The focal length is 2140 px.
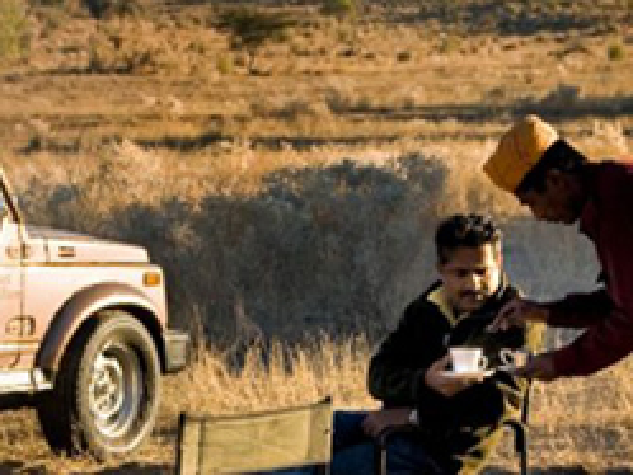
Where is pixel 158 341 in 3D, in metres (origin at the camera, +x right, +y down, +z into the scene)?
(-0.88, 0.59, 12.05)

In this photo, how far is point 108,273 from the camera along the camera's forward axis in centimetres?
1168

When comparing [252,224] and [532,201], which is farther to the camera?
[252,224]

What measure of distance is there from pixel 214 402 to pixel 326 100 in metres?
33.6

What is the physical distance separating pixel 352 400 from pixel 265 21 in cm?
5316

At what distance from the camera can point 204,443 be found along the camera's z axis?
227 inches

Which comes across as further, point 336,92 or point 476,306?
point 336,92

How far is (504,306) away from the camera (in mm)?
7073

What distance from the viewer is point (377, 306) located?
1864cm

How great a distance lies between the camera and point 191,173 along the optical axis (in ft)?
74.1

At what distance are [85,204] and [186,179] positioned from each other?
5.09 feet

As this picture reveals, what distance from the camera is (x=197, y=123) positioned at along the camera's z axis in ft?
132

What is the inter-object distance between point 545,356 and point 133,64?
53657 mm

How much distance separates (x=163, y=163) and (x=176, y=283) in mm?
6540

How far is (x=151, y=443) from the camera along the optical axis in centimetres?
1220

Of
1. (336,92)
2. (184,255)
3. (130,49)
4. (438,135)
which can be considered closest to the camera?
(184,255)

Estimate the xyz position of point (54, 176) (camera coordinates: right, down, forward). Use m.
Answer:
(-2.69, -0.63, 21.94)

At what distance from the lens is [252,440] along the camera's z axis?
19.5 ft

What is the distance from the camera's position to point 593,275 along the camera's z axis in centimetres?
1931

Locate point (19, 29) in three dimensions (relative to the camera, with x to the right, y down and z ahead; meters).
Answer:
(-7.52, -5.29, 53.96)

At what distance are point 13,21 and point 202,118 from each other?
1332 centimetres

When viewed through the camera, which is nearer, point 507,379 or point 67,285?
point 507,379

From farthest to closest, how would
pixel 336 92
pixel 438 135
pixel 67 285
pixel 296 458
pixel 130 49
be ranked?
pixel 130 49
pixel 336 92
pixel 438 135
pixel 67 285
pixel 296 458
